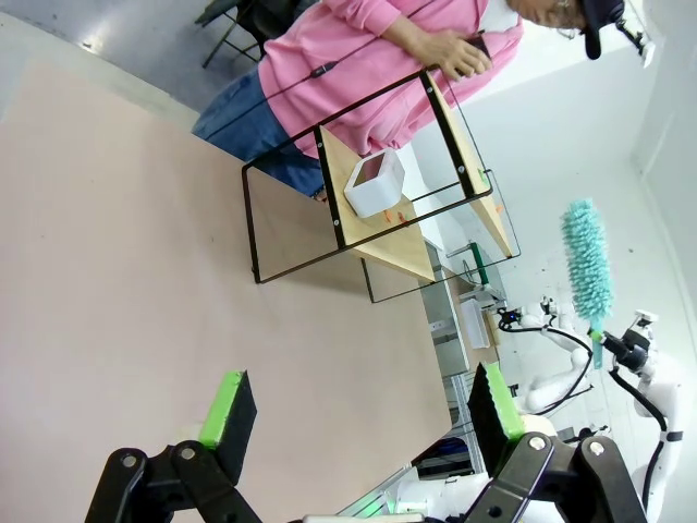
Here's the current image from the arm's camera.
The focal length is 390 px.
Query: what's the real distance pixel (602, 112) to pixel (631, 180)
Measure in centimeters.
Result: Approximately 92cm.
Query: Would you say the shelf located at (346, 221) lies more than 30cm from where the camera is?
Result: Yes
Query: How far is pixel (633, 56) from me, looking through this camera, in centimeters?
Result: Somewhere near 203cm.
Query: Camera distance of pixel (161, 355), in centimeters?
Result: Close to 37cm.
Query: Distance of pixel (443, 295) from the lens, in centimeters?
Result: 212cm from the camera.
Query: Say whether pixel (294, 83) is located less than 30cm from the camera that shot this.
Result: No
